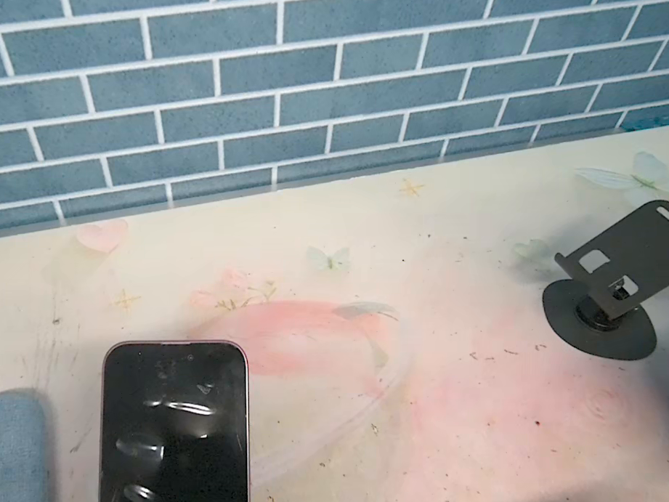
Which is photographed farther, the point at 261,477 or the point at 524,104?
the point at 524,104

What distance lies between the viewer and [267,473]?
0.321m

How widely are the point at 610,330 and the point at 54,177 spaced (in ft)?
1.756

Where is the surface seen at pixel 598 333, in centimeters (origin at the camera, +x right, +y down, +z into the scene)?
(21.1, 6.7, 45.0)

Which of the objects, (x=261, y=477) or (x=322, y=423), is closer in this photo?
(x=261, y=477)

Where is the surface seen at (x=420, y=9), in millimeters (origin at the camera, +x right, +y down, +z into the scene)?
(76, -217, 522)

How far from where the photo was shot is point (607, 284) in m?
0.405

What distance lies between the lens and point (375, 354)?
1.327 ft

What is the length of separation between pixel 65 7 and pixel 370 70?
0.983ft

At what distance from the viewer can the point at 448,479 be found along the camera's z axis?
0.338 meters

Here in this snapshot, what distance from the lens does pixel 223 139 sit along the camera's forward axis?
1.718 ft

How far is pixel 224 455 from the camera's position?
0.718 ft

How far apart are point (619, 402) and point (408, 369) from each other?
0.152m

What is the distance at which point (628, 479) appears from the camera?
14.12 inches

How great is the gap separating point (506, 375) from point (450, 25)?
33.4 cm

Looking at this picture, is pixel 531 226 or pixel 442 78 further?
pixel 442 78

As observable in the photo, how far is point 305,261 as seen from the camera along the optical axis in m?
0.472

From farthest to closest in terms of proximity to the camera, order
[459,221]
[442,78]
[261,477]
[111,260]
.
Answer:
[442,78] → [459,221] → [111,260] → [261,477]

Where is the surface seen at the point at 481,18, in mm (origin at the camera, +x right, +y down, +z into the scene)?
(140, -217, 555)

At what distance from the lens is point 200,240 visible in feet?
1.560

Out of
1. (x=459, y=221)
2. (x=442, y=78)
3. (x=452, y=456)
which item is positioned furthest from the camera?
(x=442, y=78)

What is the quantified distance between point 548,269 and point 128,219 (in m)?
0.413

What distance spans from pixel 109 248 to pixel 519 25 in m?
0.479
